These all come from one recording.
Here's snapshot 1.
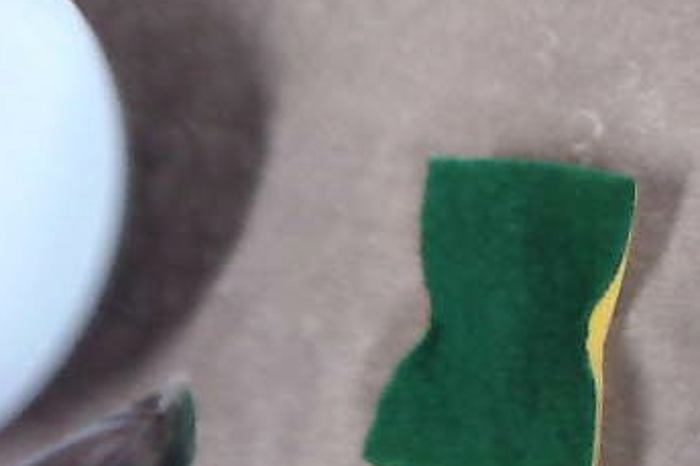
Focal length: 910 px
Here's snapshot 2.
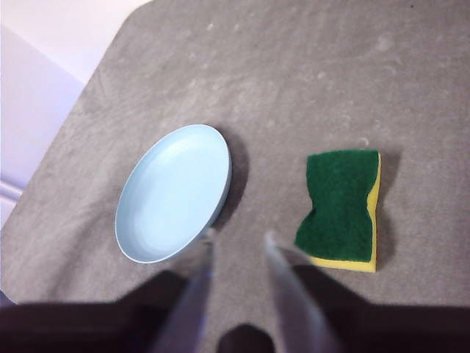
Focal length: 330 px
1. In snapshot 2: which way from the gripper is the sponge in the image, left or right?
right
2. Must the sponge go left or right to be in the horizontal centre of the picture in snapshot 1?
left
